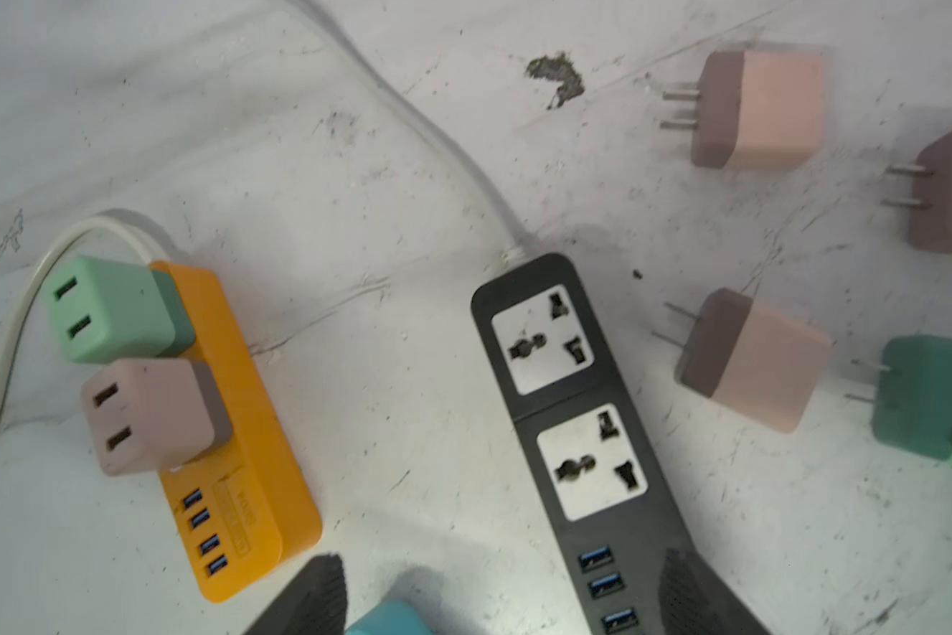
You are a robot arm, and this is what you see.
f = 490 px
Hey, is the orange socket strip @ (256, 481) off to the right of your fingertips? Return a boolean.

false

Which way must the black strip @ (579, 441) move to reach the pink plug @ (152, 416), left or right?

left

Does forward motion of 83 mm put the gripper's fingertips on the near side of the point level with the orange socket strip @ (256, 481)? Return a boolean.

true

